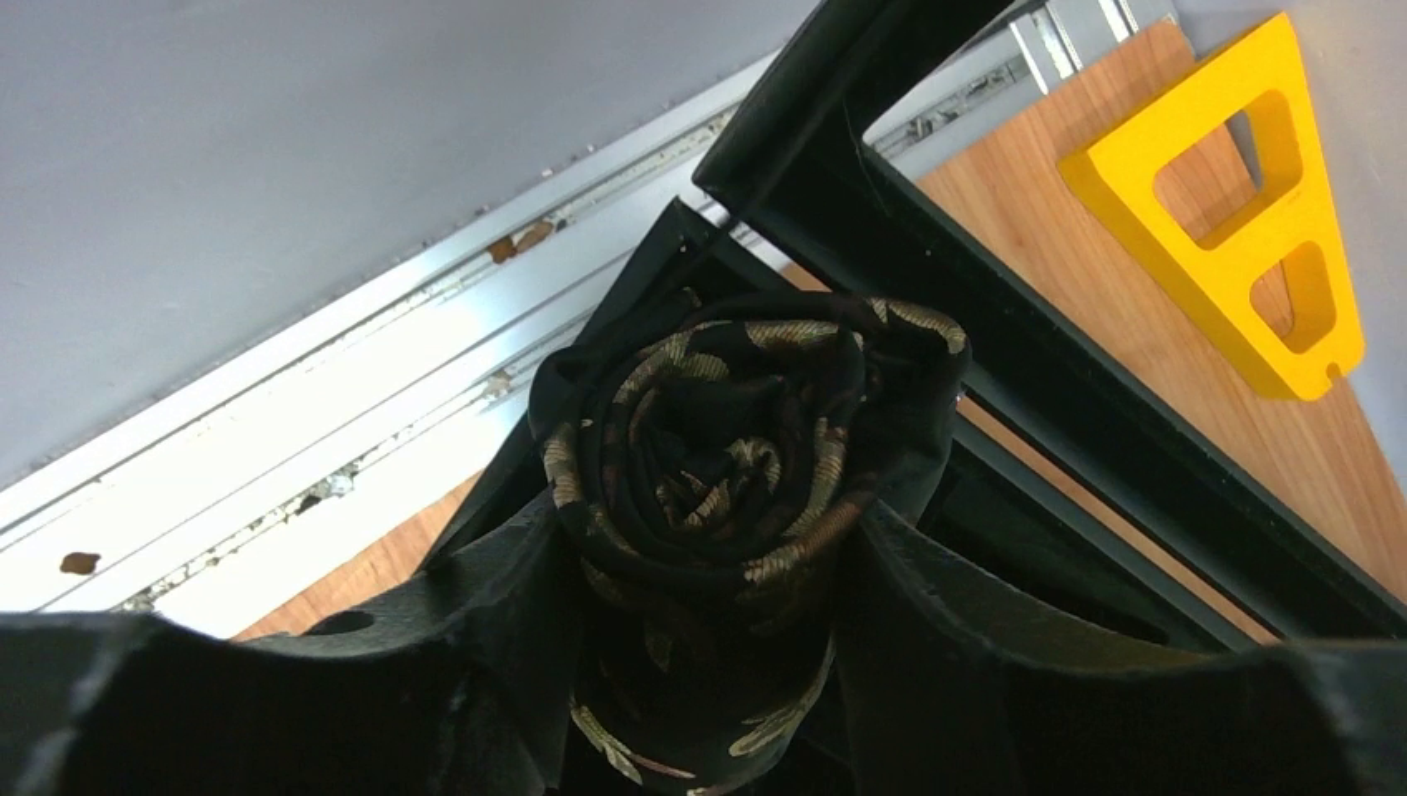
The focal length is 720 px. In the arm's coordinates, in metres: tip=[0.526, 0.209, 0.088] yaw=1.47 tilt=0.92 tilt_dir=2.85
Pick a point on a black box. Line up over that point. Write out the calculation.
Black box: at (1080, 417)
Where the gripper would land: (709, 488)
Offset right in the picture ≈ 0.081 m
Offset up in the picture ≈ 0.015 m
Picture right, in the arm's axes = (cos(yaw), sin(yaw)) = (cos(1.47), sin(1.47)) = (0.101, 0.995)
Picture up, in the arm's axes = (-sin(yaw), cos(yaw)) = (-0.995, 0.101)
Move = offset right * picture right + offset up * picture up = 0.081 * (0.101, 0.995) + 0.015 * (-0.995, 0.101) = (-0.007, 0.082) m
Goal = tip + move = (0.526, 0.209) + (-0.007, 0.082) = (0.519, 0.291) m
Distance to move = sqrt((-0.007)^2 + 0.082^2) = 0.082 m
Lined up already (within 0.02 m)? 0.082 >= 0.02, so no
